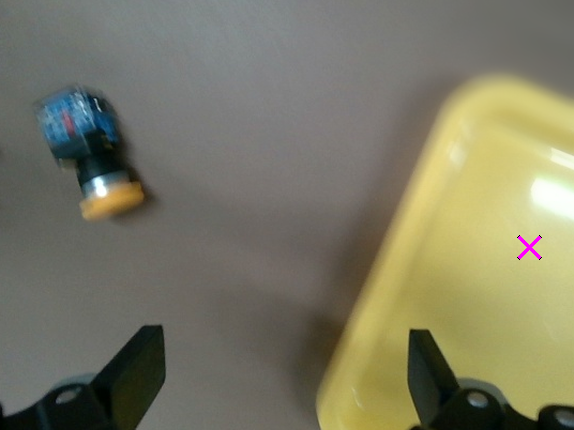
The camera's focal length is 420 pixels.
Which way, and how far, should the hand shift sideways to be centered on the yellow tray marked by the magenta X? 15.7 cm right
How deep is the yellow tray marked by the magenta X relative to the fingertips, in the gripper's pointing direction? around 11.9 cm
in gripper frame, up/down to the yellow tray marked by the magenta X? 0.3 cm up
